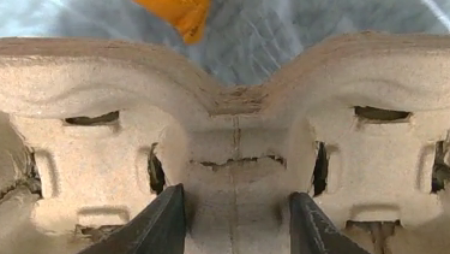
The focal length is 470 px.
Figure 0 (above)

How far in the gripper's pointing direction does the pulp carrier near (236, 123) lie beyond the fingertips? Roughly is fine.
9 mm more.

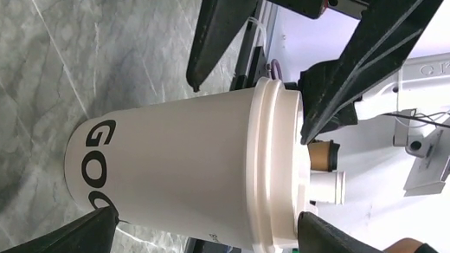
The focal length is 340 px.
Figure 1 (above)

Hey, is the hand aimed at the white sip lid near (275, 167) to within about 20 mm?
no

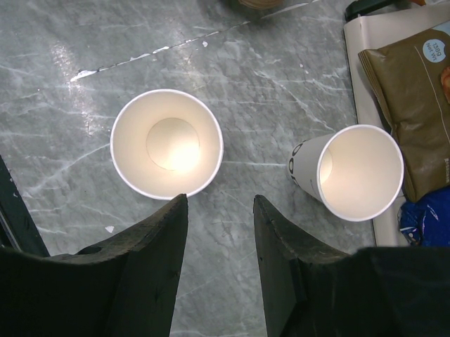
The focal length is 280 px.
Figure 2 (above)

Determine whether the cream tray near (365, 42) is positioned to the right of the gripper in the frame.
yes

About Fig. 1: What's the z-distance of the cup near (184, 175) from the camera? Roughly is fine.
The cup near (184, 175) sits about 149 mm away.

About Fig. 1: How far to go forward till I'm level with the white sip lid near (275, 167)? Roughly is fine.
About 8 mm, forward only.

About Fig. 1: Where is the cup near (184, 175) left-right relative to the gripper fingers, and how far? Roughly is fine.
Something like 9 mm to the left.

